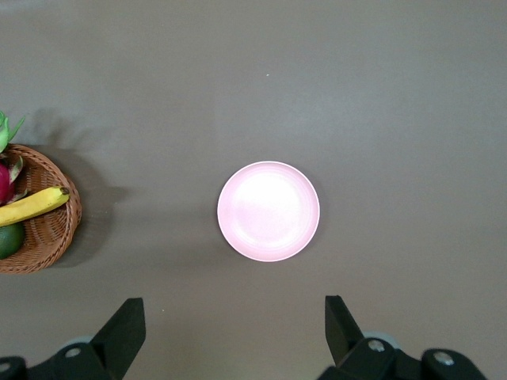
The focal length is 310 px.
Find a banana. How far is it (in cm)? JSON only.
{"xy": [32, 207], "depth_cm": 53.6}
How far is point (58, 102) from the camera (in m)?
0.601
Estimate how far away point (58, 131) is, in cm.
60.7
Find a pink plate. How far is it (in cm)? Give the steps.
Pixel: (268, 210)
Edges: (217, 211), (319, 211)
Apparent size = 319 - 217 = 102 px
True size ≈ 19.7 cm
Distance = focal length × true size / apparent size = 310 × 19.7 / 102 = 59.9 cm
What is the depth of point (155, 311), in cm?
64.4
